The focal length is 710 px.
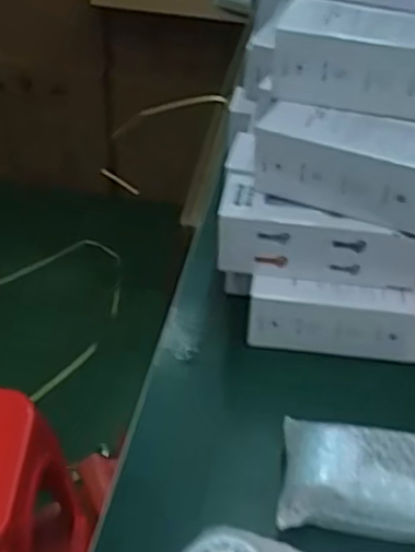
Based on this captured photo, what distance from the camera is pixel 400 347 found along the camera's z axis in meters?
0.706

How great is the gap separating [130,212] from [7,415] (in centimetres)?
134.9

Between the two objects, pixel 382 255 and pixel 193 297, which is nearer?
pixel 382 255

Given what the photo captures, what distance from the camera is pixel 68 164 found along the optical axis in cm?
227.4

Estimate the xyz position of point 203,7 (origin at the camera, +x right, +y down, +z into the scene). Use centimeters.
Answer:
(-1.0, -60.2, 162.5)

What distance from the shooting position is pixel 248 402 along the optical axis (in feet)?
2.539

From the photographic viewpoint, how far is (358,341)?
0.710m

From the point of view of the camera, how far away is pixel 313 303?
0.681 meters

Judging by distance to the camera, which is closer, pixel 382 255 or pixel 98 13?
pixel 382 255

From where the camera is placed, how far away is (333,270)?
69.0 centimetres

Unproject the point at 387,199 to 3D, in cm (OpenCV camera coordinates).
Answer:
(15.8, -6.7, 63.2)

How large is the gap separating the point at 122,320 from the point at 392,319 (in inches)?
48.12

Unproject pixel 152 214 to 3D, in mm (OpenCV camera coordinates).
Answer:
(-174, -193, 2270)

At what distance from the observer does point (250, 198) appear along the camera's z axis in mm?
686

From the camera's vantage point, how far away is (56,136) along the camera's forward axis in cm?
215.9

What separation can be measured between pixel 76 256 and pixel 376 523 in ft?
5.050

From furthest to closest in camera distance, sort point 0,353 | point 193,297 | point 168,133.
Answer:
point 168,133 > point 0,353 > point 193,297

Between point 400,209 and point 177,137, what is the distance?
1407mm

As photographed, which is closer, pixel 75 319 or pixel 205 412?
pixel 205 412

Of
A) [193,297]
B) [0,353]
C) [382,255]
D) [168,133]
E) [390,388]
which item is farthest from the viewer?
[168,133]

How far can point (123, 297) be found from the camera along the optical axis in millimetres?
1898

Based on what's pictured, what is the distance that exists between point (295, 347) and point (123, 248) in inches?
68.39

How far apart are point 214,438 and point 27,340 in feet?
3.705
